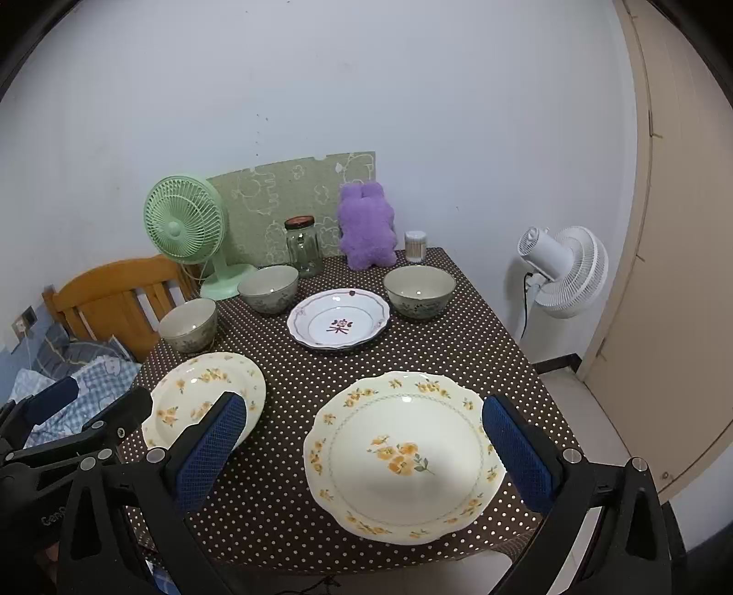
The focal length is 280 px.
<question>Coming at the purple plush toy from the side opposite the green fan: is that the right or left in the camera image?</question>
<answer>right</answer>
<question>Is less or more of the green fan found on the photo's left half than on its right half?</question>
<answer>more</answer>
